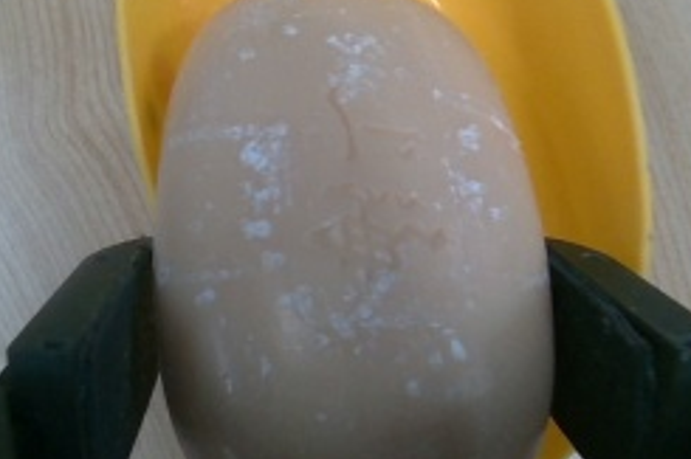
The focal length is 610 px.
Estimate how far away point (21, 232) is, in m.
0.151
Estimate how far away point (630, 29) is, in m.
0.141
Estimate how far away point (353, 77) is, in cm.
7.8
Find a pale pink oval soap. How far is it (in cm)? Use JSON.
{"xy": [353, 294], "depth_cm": 7.3}
